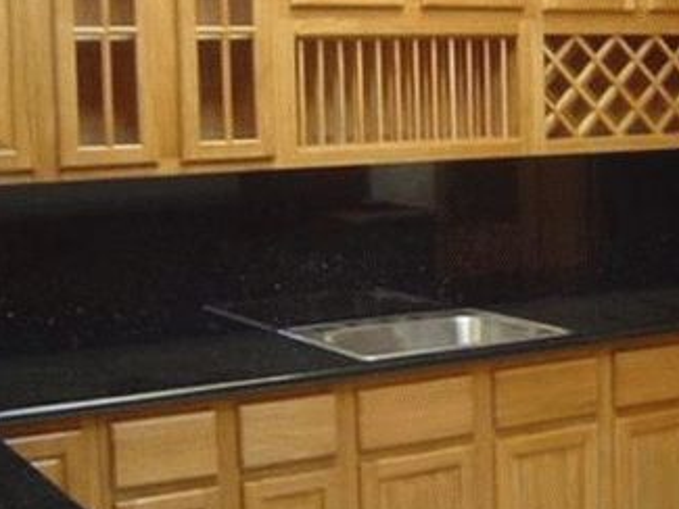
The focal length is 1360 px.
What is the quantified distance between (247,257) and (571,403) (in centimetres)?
92

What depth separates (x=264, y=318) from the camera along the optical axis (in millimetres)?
3564

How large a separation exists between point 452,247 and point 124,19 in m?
1.18

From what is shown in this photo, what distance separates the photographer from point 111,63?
3.13 m

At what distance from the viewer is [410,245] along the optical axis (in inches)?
149

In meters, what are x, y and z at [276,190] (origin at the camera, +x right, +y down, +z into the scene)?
(-0.16, -0.17, 3.58)

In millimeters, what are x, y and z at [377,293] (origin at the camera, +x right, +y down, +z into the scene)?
(105, 105, 3739)

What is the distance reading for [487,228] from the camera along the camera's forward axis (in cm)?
387

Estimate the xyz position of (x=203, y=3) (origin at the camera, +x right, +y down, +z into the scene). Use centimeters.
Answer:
(-31, -59, 321)

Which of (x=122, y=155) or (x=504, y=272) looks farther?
(x=504, y=272)

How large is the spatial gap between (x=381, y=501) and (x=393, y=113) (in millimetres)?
984

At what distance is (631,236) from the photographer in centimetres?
409

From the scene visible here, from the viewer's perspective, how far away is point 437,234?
381cm

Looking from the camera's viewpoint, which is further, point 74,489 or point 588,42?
point 588,42

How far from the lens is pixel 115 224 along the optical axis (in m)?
3.42

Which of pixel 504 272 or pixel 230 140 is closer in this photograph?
pixel 230 140

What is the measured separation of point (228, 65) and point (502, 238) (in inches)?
41.8

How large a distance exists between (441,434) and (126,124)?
102cm

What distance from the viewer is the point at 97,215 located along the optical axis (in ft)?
11.1

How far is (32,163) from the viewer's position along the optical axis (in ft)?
9.99

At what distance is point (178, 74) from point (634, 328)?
4.22 feet
